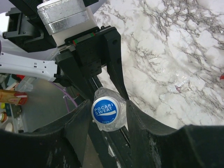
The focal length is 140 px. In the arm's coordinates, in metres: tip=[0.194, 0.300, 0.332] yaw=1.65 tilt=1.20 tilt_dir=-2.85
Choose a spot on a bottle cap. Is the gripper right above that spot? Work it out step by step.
Bottle cap: at (106, 110)
Where the gripper would land: (107, 102)
Error right in the picture ≈ 0.002 m
Error up in the picture ≈ -0.009 m
Picture right, in the arm's axes = (cos(yaw), sin(yaw)) = (cos(1.65), sin(1.65)) = (-0.079, 0.997)
Picture up, in the arm's axes = (-sin(yaw), cos(yaw)) = (-0.997, -0.079)
Move = error right × picture right + error up × picture up = 0.002 × (-0.079, 0.997) + (-0.009) × (-0.997, -0.079) = (0.009, 0.003) m
Goal = tip + move = (0.194, 0.300) + (0.009, 0.003) = (0.203, 0.303) m
Distance to move = √(0.009² + 0.003²) = 0.009 m
Lined up (within 0.02 m)? 0.009 < 0.02, so yes
